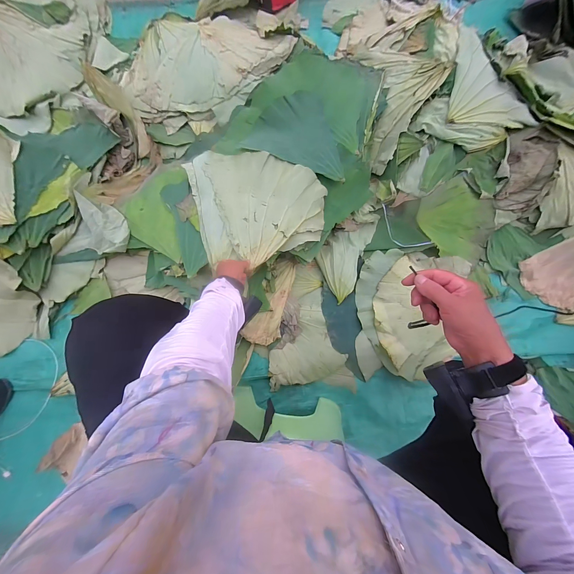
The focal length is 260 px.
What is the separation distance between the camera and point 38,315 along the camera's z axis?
720 mm

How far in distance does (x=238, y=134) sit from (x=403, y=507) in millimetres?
814

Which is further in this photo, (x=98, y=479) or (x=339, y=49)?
(x=339, y=49)

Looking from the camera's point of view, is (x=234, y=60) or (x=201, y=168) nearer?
(x=201, y=168)

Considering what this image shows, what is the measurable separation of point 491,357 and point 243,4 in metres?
1.252

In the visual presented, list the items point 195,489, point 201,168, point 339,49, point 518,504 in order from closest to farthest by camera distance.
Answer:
1. point 195,489
2. point 518,504
3. point 201,168
4. point 339,49

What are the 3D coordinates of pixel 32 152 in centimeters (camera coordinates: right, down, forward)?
(-70.2, -37.0, 70.6)

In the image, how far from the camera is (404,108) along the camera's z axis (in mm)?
728

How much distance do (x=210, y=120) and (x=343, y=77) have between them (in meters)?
0.405

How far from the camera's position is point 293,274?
0.757 meters

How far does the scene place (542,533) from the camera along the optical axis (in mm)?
249

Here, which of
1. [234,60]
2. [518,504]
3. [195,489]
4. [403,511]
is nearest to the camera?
[195,489]

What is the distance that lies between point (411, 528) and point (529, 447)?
0.527 ft

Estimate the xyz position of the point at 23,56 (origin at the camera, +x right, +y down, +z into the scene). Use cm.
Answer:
(-81.7, -71.5, 79.5)

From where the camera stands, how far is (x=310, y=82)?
2.309 ft

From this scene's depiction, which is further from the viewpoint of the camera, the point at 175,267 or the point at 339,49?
the point at 339,49

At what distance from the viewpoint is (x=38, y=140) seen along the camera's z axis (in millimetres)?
748

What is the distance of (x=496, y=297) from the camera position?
0.784 m

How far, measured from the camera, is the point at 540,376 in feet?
2.540

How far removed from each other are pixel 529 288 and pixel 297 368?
0.756 meters

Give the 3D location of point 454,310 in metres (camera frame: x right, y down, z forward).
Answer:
(0.205, 0.029, 0.312)

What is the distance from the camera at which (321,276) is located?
2.604ft

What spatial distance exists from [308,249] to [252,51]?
0.609m
